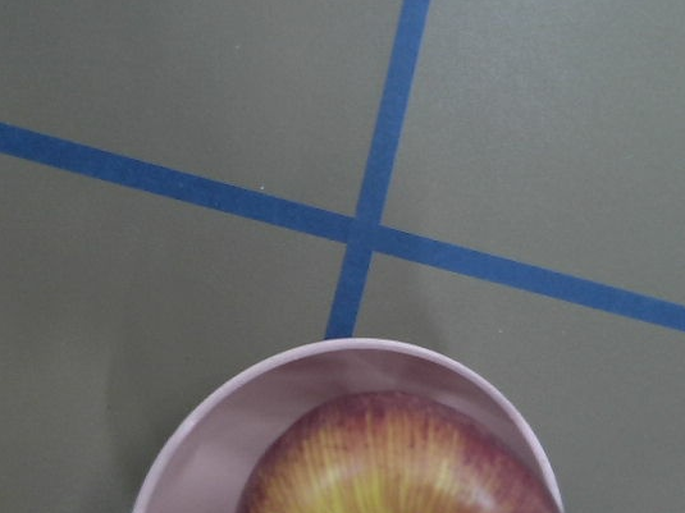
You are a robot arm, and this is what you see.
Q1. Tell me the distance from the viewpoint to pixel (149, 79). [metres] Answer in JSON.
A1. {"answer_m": 0.207}

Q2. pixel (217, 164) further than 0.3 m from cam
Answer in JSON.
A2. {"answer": false}

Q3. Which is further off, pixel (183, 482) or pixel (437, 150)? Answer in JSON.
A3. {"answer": "pixel (437, 150)"}

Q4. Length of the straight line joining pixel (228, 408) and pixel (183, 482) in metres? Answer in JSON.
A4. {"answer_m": 0.026}

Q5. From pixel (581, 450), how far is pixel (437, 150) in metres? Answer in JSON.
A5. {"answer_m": 0.129}

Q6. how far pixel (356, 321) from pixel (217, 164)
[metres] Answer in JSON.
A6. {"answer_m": 0.076}

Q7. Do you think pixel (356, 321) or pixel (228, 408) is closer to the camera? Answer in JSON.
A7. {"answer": "pixel (228, 408)"}

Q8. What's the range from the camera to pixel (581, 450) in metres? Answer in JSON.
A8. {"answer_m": 0.230}

